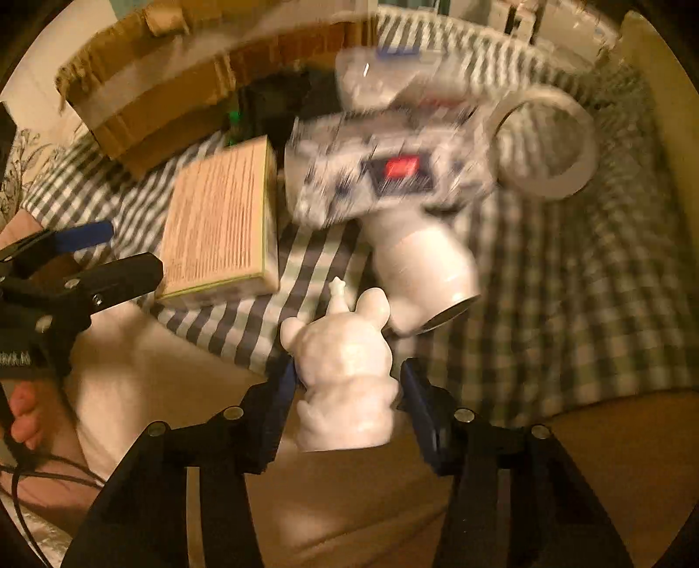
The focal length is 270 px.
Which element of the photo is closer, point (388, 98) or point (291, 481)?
point (291, 481)

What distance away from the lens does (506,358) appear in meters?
0.123

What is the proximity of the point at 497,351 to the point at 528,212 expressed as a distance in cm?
10.4

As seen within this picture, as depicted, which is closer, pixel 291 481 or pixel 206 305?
pixel 291 481

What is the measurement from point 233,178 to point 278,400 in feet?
0.394

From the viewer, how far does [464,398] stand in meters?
0.117

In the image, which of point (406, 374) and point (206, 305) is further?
point (206, 305)

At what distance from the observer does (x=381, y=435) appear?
0.286ft

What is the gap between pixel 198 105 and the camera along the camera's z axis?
0.155m

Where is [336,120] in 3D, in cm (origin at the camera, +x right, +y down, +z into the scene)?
(-0.7, -9.2, 12.2)

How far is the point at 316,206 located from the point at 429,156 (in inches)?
2.40

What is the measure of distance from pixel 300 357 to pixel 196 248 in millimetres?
77

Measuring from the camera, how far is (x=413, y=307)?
108 millimetres

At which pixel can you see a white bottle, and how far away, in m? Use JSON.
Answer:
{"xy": [420, 271], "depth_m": 0.105}

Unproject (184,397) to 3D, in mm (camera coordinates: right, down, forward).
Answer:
(-94, 59, 125)

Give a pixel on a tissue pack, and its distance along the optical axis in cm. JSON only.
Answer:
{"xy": [389, 170], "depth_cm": 11.4}

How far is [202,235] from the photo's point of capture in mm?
123

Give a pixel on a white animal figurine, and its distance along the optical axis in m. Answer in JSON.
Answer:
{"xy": [345, 376], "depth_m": 0.098}

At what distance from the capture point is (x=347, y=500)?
10.6 cm

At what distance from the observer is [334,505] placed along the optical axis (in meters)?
0.105

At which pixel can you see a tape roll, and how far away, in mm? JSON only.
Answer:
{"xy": [546, 144], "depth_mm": 179}
